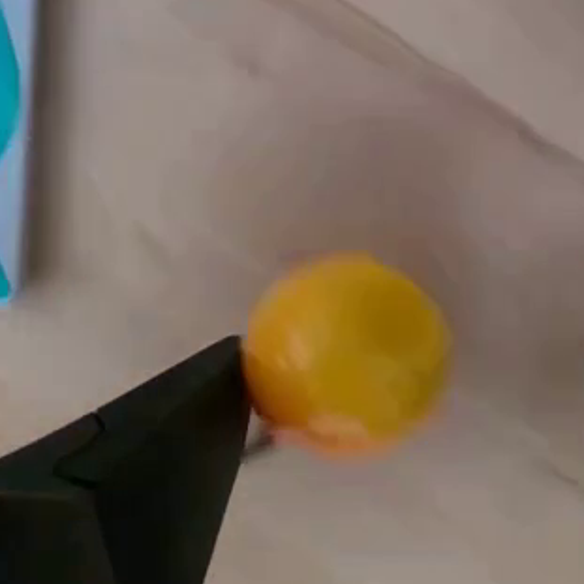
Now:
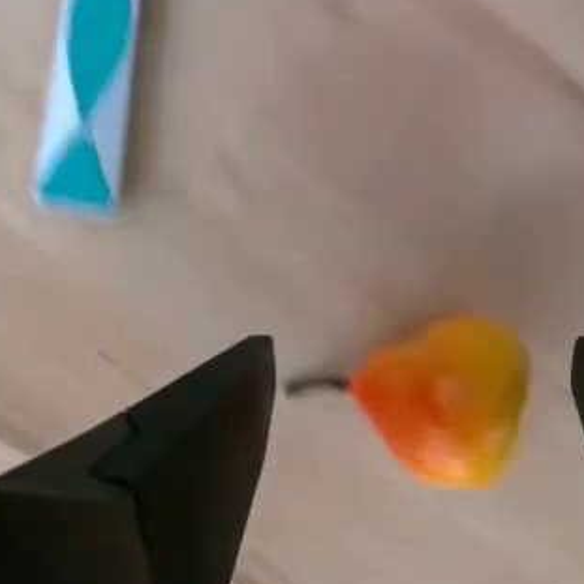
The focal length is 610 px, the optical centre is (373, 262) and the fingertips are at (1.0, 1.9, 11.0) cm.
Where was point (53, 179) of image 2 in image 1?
out of view
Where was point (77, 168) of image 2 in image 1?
out of view
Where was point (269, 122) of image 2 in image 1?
[190, 195]
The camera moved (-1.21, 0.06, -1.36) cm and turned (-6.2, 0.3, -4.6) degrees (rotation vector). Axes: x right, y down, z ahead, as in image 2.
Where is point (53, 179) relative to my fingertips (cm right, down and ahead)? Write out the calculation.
Match in image 1: out of view, so can't triangulate
Depth ≈ 11.0 cm
Right of the camera = (x − centre x) × depth ÷ focal length = (53 − 373) × 11.0 ÷ 610 = -5.8 cm
Down from the camera = (y − centre y) × depth ÷ focal length = (179 − 262) × 11.0 ÷ 610 = -1.5 cm
From the fingertips = (right, down, depth) − fingertips = (-5.8, -1.5, 11.0) − (1.0, 1.9, 11.0) = (-6.8, -3.4, 0.0) cm
Would closing now pinch that exact spot? no
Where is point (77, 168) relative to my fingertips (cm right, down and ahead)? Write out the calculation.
Match in image 1: out of view, so can't triangulate
Depth ≈ 11.0 cm
Right of the camera = (x − centre x) × depth ÷ focal length = (77 − 373) × 11.0 ÷ 610 = -5.3 cm
Down from the camera = (y − centre y) × depth ÷ focal length = (168 − 262) × 11.0 ÷ 610 = -1.7 cm
From the fingertips = (right, down, depth) − fingertips = (-5.3, -1.7, 11.0) − (1.0, 1.9, 11.0) = (-6.3, -3.6, 0.0) cm
Would closing now pinch that exact spot? no
